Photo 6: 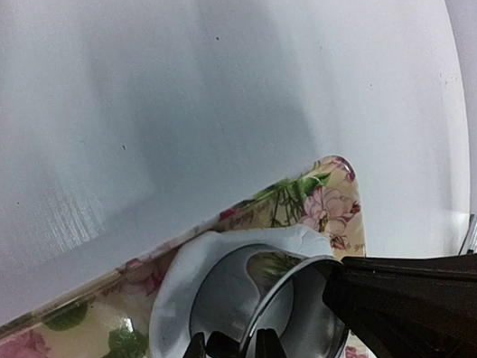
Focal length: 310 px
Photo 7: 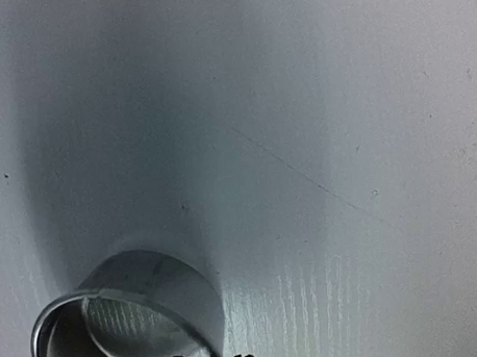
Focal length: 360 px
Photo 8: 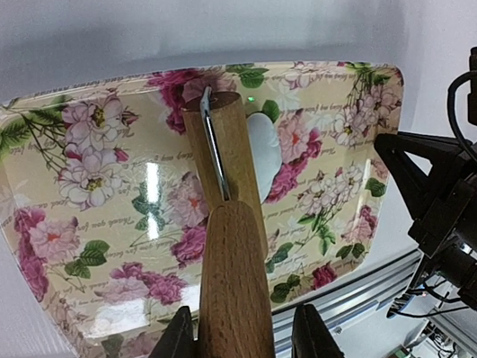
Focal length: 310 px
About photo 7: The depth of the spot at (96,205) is 11.8 centimetres.
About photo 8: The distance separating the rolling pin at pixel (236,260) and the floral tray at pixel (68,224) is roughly 11.6 centimetres.
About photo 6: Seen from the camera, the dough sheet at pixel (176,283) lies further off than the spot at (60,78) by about 2.1 centimetres.
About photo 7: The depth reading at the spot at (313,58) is 11.9 centimetres.
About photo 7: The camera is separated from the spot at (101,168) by 11.6 centimetres.
